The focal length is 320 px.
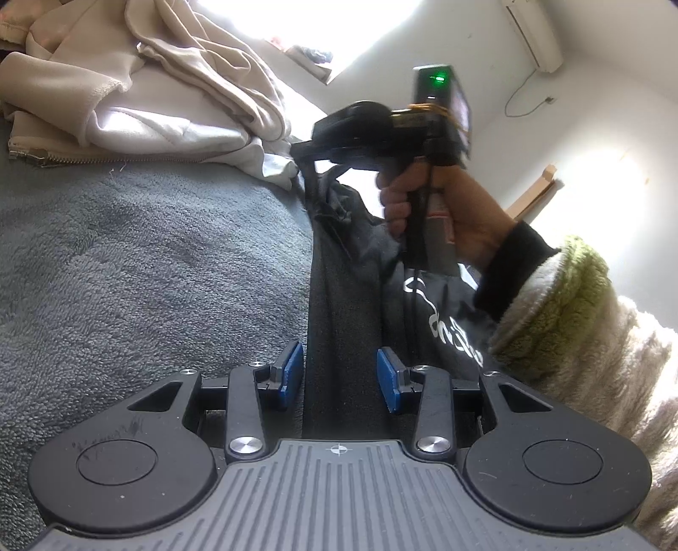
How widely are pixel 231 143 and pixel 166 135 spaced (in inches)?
2.65

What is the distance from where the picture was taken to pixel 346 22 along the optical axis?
1.893 meters

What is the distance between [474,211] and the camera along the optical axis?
0.232 meters

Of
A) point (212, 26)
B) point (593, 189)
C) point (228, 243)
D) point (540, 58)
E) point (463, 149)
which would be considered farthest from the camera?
point (540, 58)

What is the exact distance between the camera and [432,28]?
1618 mm

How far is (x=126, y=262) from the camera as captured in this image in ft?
0.384

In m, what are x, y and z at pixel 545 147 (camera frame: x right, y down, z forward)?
(1.483, -0.961, 1.808)

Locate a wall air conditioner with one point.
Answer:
[534,33]

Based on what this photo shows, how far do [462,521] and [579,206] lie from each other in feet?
7.088

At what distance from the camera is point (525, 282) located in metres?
0.215

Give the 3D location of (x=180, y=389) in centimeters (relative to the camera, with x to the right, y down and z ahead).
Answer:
(-4.7, 3.2, 8.1)

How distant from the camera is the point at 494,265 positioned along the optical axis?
232mm

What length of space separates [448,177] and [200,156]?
195mm

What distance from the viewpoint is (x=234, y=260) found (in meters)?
0.174

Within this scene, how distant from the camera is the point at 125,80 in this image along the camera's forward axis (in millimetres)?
167

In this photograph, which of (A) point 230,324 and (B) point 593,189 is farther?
(B) point 593,189

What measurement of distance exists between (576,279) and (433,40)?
2296 mm

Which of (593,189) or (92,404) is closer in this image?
(92,404)
